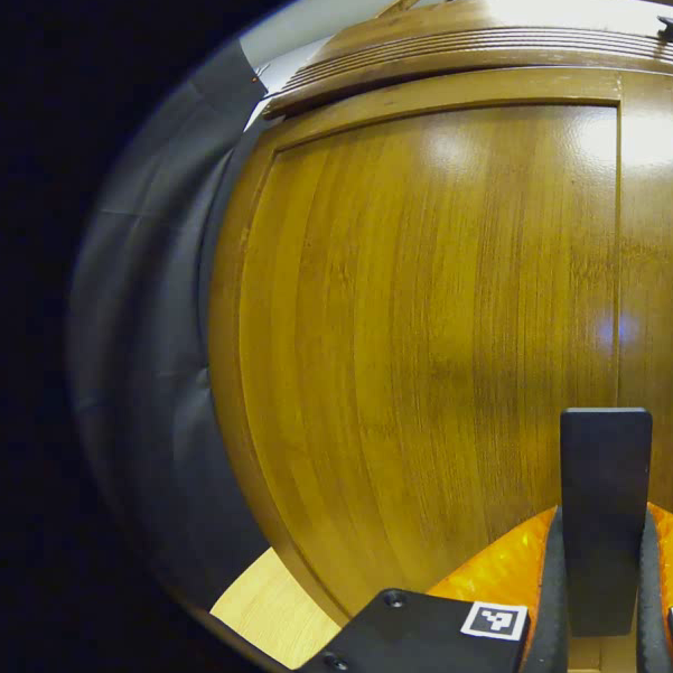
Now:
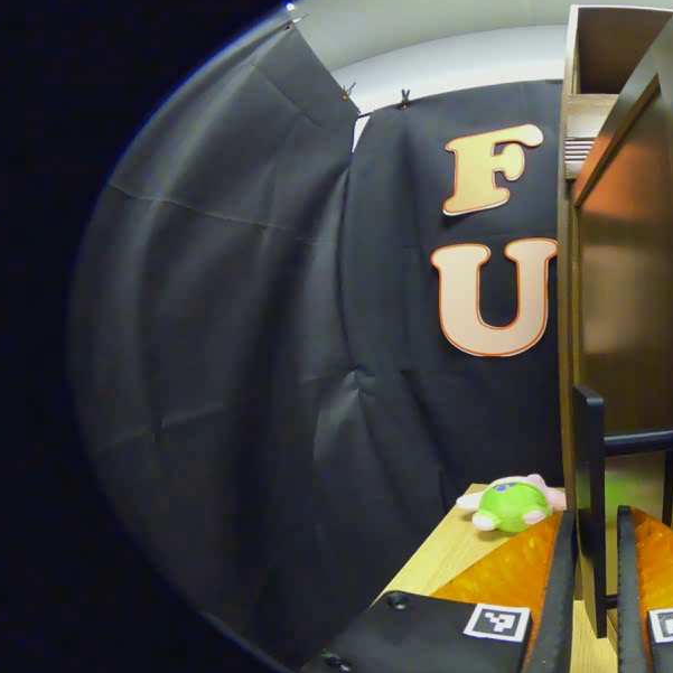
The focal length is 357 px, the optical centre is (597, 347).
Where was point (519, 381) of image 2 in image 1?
hidden
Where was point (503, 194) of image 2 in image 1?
hidden
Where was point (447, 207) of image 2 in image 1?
hidden
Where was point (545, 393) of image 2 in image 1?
hidden
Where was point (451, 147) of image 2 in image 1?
hidden
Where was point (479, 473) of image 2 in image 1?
hidden
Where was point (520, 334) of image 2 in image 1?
hidden
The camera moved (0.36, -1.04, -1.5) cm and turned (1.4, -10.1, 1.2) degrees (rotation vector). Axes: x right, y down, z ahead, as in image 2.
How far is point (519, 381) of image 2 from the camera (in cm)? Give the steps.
Same point in image 1: hidden, so can't triangulate
Estimated depth ≈ 87.1 cm
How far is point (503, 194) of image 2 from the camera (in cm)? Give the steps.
Same point in image 1: hidden, so can't triangulate
Estimated depth ≈ 83.7 cm
